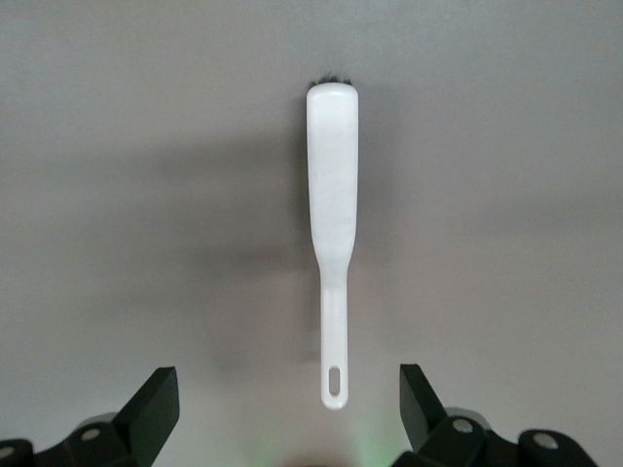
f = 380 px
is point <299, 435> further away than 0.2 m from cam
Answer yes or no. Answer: Yes.
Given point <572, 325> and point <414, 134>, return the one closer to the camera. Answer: Point <414, 134>.
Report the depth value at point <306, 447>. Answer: Approx. 0.482 m.
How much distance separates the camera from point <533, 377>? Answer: Approx. 0.430 m.
